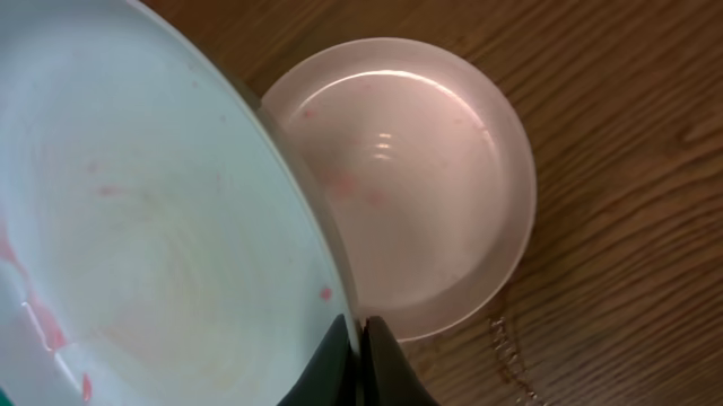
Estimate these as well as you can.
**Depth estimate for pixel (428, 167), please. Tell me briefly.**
The depth is 9.4 in.

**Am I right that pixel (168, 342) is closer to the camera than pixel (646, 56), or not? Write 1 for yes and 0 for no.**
1

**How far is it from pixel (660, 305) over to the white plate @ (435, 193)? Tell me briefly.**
It's about 5.7 in.

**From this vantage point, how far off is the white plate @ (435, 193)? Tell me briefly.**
9.4 in from the camera.

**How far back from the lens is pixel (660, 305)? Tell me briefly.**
It's about 8.4 in away.

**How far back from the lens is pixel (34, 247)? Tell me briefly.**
5.9 in from the camera.

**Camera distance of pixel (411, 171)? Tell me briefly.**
Its depth is about 9.5 in.

